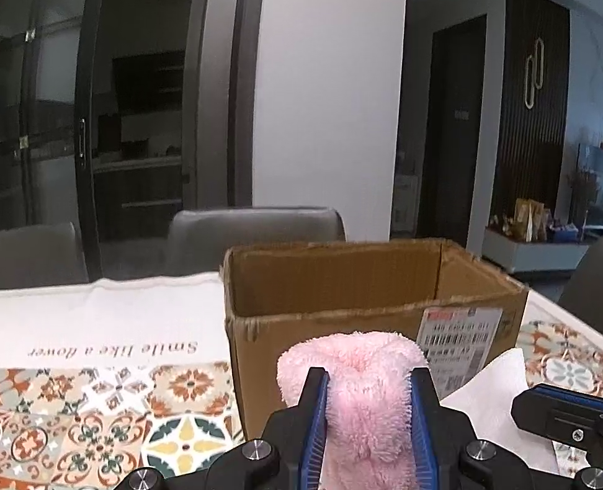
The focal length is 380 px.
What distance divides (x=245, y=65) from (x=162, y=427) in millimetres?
1331

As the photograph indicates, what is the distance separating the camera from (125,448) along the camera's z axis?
292 mm

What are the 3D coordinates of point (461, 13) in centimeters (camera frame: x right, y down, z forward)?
(125.6, -203.9, 262.9)

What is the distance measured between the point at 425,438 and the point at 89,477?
321mm

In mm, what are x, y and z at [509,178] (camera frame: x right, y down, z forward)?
(1465, -512, 2419)

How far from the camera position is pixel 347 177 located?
1.520m

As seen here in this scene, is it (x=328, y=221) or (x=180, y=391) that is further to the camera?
(x=328, y=221)

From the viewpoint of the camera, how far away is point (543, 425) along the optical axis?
4.64 inches

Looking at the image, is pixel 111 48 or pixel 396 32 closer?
pixel 396 32

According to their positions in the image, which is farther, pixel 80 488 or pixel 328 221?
pixel 328 221

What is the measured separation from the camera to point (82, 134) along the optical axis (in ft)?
4.523

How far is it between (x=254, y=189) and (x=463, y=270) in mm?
1202

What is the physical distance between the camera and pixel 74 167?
1.412 metres

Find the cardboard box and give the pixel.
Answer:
[372,308]

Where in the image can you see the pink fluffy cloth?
[357, 412]

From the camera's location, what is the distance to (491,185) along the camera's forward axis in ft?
8.061

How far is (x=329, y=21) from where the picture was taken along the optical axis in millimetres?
1318

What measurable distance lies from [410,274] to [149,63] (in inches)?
138.74

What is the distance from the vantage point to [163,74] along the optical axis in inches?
122.36
